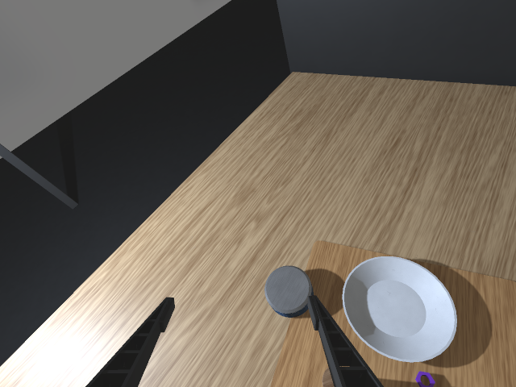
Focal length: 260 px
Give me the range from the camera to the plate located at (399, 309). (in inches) 16.7 inches
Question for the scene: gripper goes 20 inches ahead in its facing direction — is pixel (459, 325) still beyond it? No
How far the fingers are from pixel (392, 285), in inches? 15.2 inches
